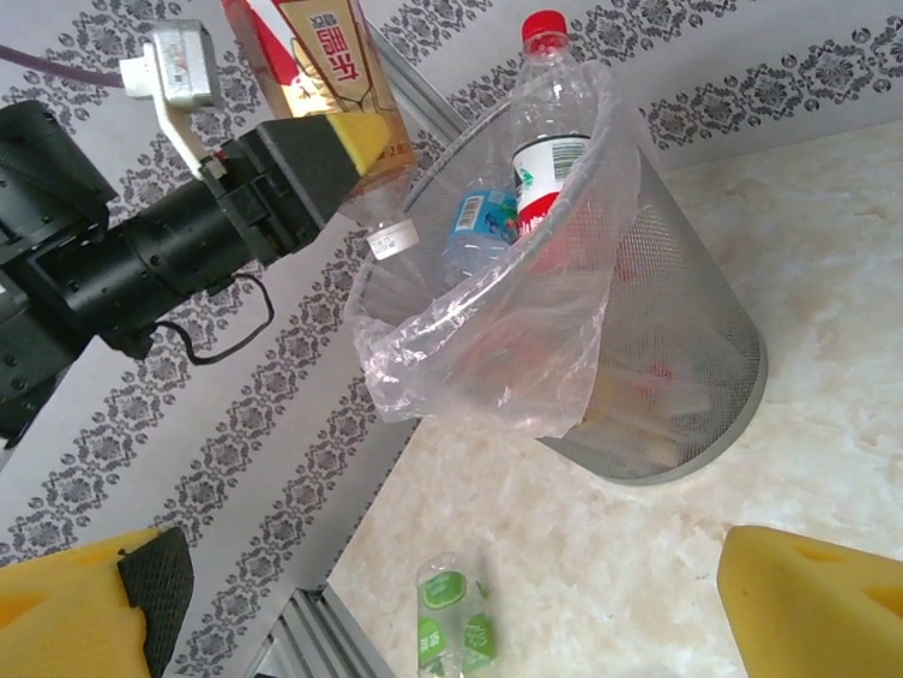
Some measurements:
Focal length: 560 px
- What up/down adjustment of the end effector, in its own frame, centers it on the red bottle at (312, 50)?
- 3.4 in up
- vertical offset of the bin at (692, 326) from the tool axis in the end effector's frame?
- 3.5 in down
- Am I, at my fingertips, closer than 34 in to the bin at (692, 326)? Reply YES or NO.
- YES
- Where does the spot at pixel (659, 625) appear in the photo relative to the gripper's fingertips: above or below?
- below
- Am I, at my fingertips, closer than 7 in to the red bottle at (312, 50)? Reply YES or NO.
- NO
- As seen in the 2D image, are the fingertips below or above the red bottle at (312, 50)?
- below
